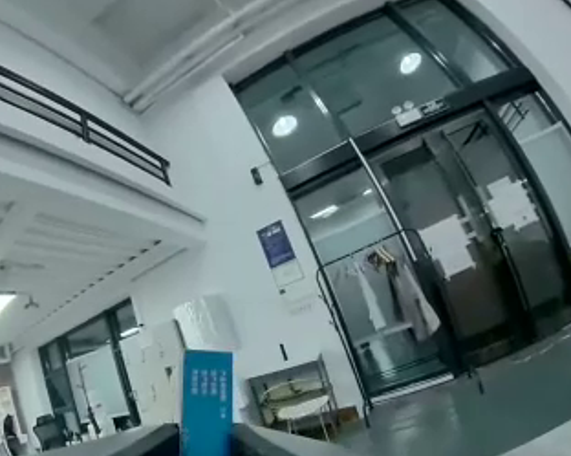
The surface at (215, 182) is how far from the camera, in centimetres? Estimated at 319 cm.
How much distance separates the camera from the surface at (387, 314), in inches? Estimated at 102 in.
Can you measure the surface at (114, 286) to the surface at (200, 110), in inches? ~103 in
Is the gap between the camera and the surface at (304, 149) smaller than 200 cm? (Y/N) N
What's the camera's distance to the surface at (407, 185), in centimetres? I'd say 294 cm.
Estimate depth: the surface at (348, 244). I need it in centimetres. Depth: 291 cm.
